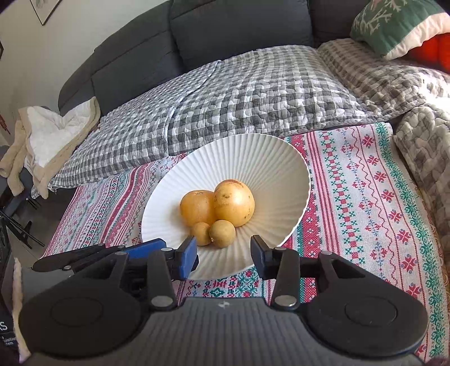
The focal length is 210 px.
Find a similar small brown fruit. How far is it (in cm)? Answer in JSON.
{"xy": [222, 231], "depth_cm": 20.1}
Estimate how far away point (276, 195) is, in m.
0.226
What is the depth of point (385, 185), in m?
0.188
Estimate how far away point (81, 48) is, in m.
0.922
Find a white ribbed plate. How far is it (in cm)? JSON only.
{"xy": [274, 171], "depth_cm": 24.6}
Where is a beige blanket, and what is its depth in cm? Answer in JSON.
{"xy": [58, 132], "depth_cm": 96.7}
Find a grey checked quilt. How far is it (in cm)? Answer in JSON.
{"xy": [283, 90], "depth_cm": 31.6}
